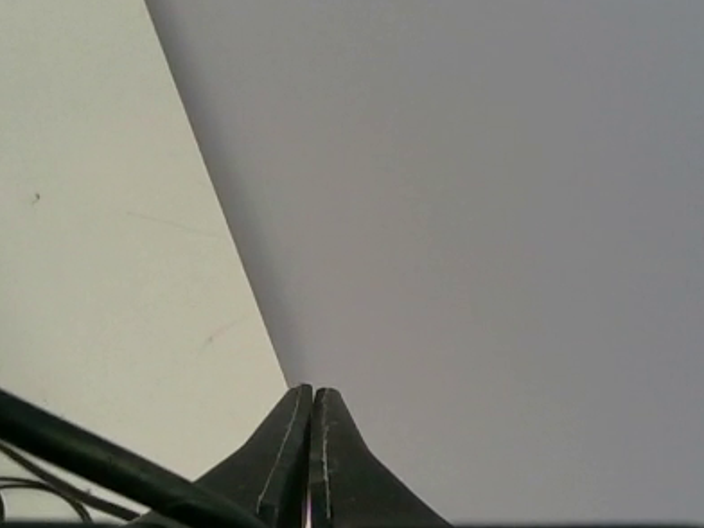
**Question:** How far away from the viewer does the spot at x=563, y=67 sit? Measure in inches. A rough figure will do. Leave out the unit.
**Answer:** 18

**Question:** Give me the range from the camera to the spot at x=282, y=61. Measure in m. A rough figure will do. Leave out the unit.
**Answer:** 0.57

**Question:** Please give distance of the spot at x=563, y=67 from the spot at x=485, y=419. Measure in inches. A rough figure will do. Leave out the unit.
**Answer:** 10

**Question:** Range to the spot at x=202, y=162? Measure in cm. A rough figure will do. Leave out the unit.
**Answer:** 62

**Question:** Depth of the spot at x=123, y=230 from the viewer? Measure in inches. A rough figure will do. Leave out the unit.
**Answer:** 21

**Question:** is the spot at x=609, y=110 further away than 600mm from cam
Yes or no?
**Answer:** no

